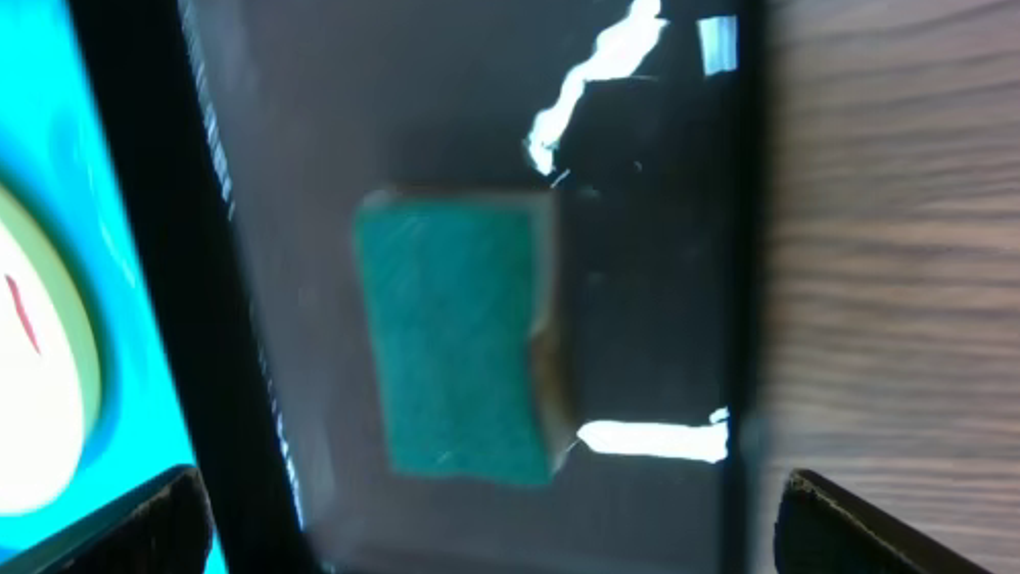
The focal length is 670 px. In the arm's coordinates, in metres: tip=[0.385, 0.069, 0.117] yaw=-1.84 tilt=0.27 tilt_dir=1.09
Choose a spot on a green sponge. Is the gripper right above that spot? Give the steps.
Green sponge: at (456, 250)
Where the gripper would land: (595, 235)
Error right in the image: about -0.036 m
Error up in the image: about 0.000 m
Image right, in the arm's axes = (cos(yaw), sin(yaw)) = (cos(-1.84), sin(-1.84)) = (-0.266, -0.964)
Image up, in the arm's axes = (-sin(yaw), cos(yaw)) = (0.964, -0.266)
Move = error right * image right + error up * image up = -0.036 * (-0.266, -0.964) + 0.000 * (0.964, -0.266) = (0.010, 0.035) m
Goal = tip + move = (0.385, 0.069) + (0.010, 0.035) = (0.395, 0.104) m
Distance to move = sqrt(0.010^2 + 0.035^2) = 0.036 m
Lined up (within 0.02 m)? 0.036 >= 0.02, so no
